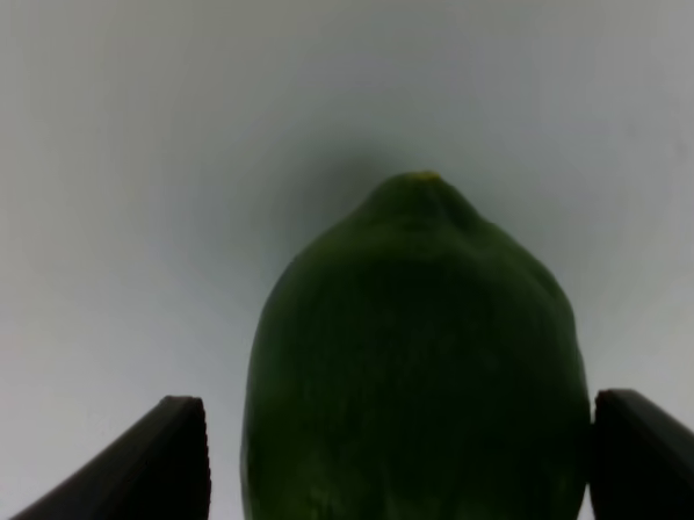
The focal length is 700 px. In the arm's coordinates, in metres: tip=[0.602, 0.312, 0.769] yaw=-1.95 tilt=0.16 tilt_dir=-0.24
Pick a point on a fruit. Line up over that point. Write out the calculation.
Fruit: at (417, 369)
Where the gripper would land: (396, 352)
Error right in the image ≈ 0.003 m
Error up in the image ≈ 0.022 m, after correcting for the viewing angle (in raw pixels, the point is below the landing spot)
Image right, in the arm's axes = (cos(yaw), sin(yaw)) = (cos(-1.95), sin(-1.95)) = (-0.370, -0.929)
Image up, in the arm's axes = (-sin(yaw), cos(yaw)) = (0.929, -0.370)
Move = error right * image right + error up * image up = 0.003 * (-0.370, -0.929) + 0.022 * (0.929, -0.370) = (0.019, -0.011) m
Target = tip + move = (0.602, 0.312) + (0.019, -0.011) = (0.621, 0.301) m
Distance to move = sqrt(0.019^2 + (-0.011)^2) = 0.022 m
Already lined up (within 0.02 m)? 0.022 >= 0.02, so no
